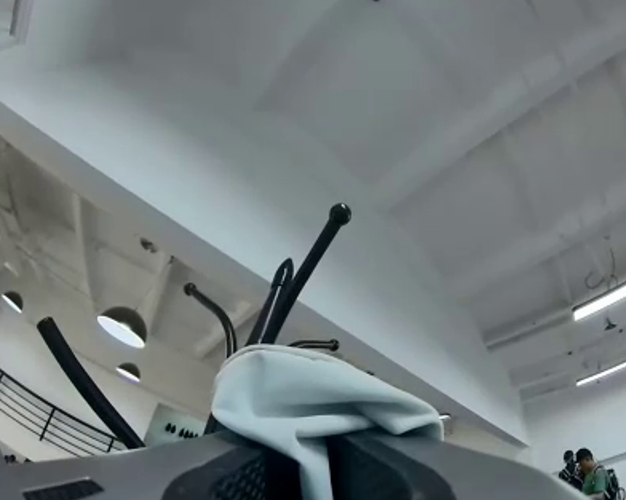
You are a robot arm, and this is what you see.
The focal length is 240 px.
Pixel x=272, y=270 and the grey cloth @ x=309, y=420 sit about 1.00m from each other.
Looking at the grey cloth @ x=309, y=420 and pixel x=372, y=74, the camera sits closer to the grey cloth @ x=309, y=420.
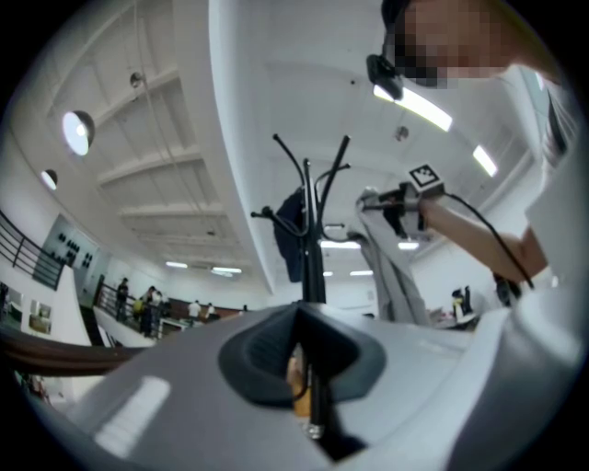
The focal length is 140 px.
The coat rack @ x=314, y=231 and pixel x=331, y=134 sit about 2.52m from each other.
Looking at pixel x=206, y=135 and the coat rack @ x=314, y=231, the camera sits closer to the coat rack @ x=314, y=231.
